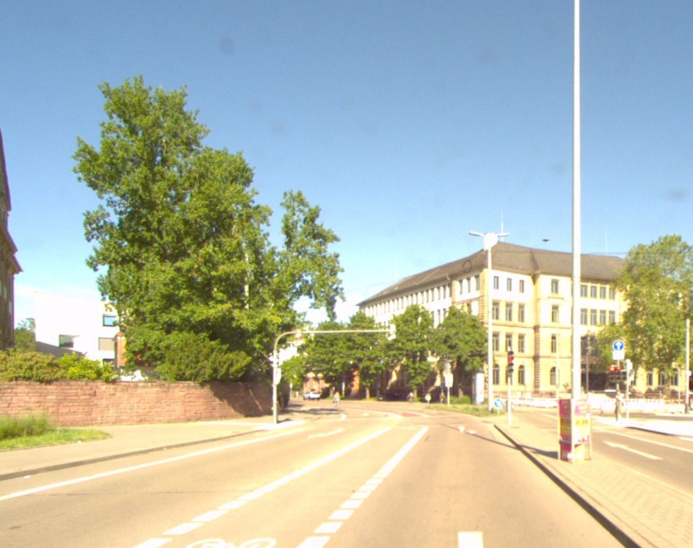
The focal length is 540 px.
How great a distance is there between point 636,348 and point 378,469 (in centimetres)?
5880

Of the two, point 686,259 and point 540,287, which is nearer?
point 686,259

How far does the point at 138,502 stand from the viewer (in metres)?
9.33

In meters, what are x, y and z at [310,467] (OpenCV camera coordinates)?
(-0.84, 4.58, 12.66)

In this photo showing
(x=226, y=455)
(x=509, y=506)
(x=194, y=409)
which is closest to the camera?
(x=509, y=506)

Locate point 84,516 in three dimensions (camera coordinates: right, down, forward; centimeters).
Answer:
(-380, 361, 834)

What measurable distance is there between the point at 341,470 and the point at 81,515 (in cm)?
516

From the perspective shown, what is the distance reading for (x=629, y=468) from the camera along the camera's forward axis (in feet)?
32.9

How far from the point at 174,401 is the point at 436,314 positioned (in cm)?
5343

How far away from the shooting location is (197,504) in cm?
880

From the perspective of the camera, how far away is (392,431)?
76.2ft

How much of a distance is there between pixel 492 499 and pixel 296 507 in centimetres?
308

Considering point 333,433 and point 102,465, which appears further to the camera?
point 333,433

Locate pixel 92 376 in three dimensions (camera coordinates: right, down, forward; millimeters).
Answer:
(-11698, 5107, 28198)

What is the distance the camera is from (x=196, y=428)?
27578 millimetres

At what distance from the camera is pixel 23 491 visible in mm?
11169

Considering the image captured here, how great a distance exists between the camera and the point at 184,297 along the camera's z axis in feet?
119

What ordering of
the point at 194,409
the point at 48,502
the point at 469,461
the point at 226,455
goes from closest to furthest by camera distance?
1. the point at 48,502
2. the point at 469,461
3. the point at 226,455
4. the point at 194,409

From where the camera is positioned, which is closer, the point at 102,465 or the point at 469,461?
the point at 469,461

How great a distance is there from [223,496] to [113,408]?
21215 mm

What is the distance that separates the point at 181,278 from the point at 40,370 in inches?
379

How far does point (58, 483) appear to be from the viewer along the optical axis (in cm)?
1199

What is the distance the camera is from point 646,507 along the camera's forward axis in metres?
5.94
